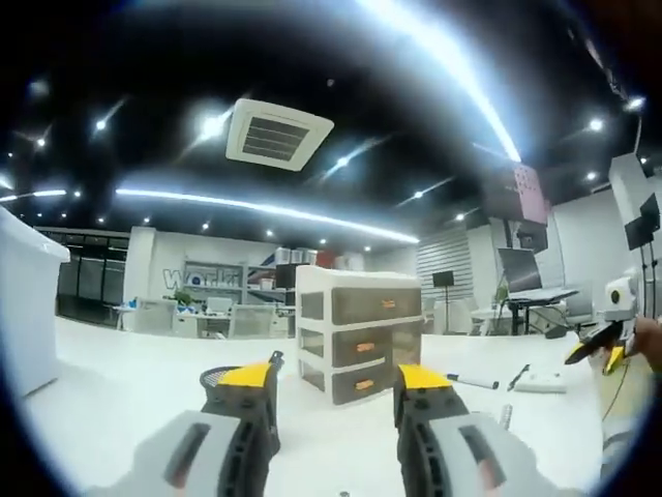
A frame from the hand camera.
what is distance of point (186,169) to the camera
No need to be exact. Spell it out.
two hundred forty-seven centimetres
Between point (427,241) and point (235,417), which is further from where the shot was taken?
point (427,241)
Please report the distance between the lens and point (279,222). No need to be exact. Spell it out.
four hundred sixty-eight centimetres
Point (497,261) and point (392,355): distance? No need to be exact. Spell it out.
four hundred ninety-six centimetres
